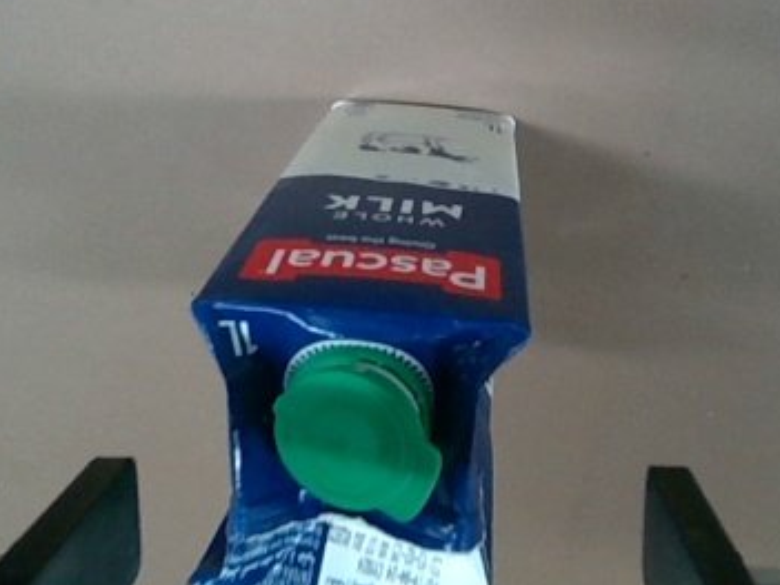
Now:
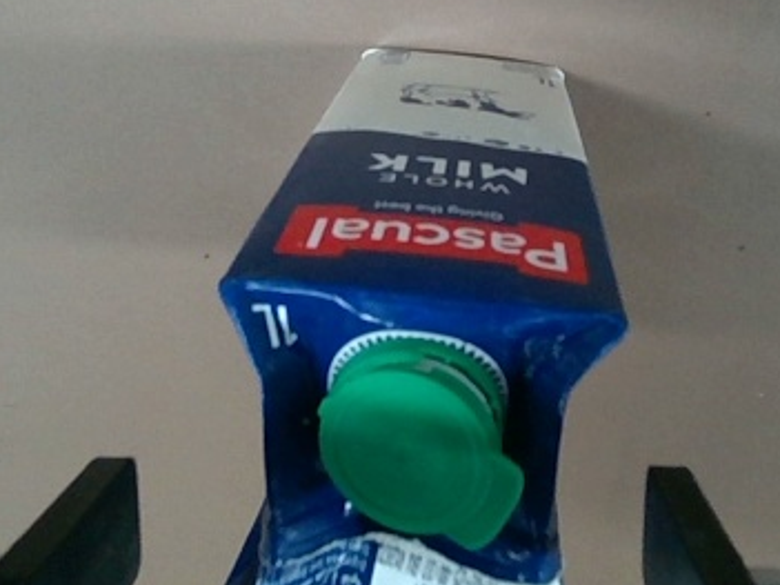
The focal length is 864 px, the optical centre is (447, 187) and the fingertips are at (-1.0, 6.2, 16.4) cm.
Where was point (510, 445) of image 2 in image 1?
[434, 435]
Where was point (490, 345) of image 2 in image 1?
[417, 351]
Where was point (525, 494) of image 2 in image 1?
[444, 475]
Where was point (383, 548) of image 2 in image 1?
[333, 528]
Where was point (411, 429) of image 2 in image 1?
[349, 422]
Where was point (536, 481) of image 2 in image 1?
[457, 465]
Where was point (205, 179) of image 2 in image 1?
[189, 220]
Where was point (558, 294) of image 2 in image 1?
[475, 308]
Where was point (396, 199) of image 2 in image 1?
[345, 232]
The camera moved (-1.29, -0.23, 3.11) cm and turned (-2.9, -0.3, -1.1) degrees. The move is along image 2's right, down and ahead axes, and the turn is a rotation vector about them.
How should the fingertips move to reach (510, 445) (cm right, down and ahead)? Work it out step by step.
In image 1: (434, 435)
Lens distortion: small
Without the rotation = (434, 435) rotated by (2.9, 0.3, 1.1) degrees = (434, 388)
Shift in x = 434 − 510 = -76 px
Pixels from centre = 434 − 447 = -13 px
Depth = (focal length × move right − pixels from centre × move ahead) ÷ shift = (864 × (-1.29) − (-13) × 3.11) ÷ (-76) = (-1114.56 − (-40.43)) ÷ (-76) = -1074.13 ÷ (-76) = 14.1 cm
Right of the camera = (x − centre x) × depth ÷ focal length = (510 − 447) × 14.1 ÷ 864 = 1.0 cm
Down from the camera = (y − centre y) × depth ÷ focal length = (445 − 187) × 14.1 ÷ 864 = 4.2 cm
From the fingertips = (right, down, depth) − fingertips = (1.0, 4.2, 14.1) − (-1.0, 6.2, 16.4) = (2.0, -2.0, -2.3) cm
Would closing now pinch that exact spot? no
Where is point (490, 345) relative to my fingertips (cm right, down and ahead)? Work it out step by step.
In image 1: (417, 351)
Lens distortion: small
Without the rotation = (417, 351) rotated by (2.9, 0.3, 1.1) degrees = (419, 306)
Shift in x = 419 − 490 = -71 px
Pixels from centre = 419 − 447 = -28 px
Depth = (focal length × move right − pixels from centre × move ahead) ÷ shift = (864 × (-1.29) − (-28) × 3.11) ÷ (-71) = (-1114.56 − (-87.08)) ÷ (-71) = -1027.48 ÷ (-71) = 14.5 cm
Right of the camera = (x − centre x) × depth ÷ focal length = (490 − 447) × 14.5 ÷ 864 = 0.7 cm
Down from the camera = (y − centre y) × depth ÷ focal length = (345 − 187) × 14.5 ÷ 864 = 2.7 cm
From the fingertips = (right, down, depth) − fingertips = (0.7, 2.7, 14.5) − (-1.0, 6.2, 16.4) = (1.7, -3.5, -1.9) cm
Would closing now pinch that exact spot? no
